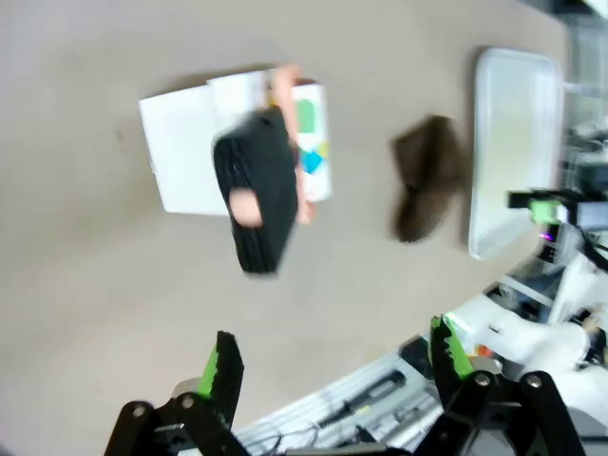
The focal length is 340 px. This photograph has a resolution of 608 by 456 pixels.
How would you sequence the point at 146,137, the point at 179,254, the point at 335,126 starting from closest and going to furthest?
the point at 146,137 < the point at 179,254 < the point at 335,126

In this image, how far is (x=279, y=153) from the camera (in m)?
0.208

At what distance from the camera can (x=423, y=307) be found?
1.910 feet

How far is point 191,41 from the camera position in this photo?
245 millimetres

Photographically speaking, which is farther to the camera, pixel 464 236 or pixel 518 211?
pixel 518 211

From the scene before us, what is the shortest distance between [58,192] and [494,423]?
1.066 ft

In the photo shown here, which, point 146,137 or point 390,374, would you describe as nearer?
point 146,137

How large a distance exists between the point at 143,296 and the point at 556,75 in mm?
906

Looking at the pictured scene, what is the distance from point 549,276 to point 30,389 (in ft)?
9.264

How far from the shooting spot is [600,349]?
1770 mm

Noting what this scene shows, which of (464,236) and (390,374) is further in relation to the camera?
(390,374)

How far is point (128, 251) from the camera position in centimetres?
28.8

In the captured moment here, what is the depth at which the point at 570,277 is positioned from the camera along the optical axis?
1.713 metres

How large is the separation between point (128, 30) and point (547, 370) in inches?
36.74

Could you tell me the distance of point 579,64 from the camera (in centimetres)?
211.4

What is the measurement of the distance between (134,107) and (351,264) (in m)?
0.314

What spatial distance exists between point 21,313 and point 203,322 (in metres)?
0.200

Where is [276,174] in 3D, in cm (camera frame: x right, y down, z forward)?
(-2.0, -4.2, 19.9)

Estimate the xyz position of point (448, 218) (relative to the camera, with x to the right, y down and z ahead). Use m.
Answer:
(0.222, -0.043, 0.523)

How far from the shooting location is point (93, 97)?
0.223 meters

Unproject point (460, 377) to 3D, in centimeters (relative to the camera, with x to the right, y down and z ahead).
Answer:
(4.7, 4.2, 9.7)

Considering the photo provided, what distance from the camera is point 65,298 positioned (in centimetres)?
26.5

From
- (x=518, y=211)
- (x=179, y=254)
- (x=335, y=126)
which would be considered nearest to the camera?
(x=179, y=254)
